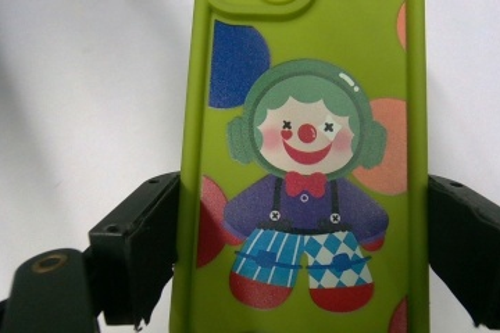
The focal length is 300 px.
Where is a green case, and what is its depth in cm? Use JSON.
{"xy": [303, 225], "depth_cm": 8.2}
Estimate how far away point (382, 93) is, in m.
0.084
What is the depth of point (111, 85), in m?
0.165
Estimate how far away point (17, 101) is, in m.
0.162
